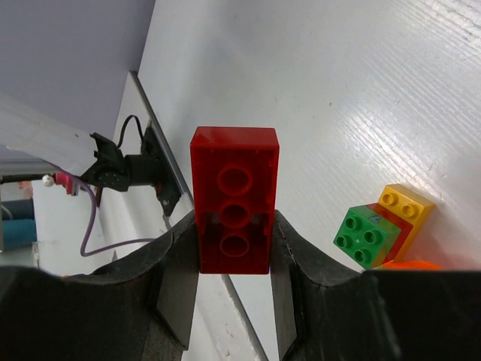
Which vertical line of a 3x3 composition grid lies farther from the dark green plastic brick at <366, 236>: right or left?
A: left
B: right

A

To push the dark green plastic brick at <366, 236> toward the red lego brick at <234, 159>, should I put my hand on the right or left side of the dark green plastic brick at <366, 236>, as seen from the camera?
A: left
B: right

B

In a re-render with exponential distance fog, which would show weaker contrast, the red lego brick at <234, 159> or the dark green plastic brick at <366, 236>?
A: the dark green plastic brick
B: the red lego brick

A

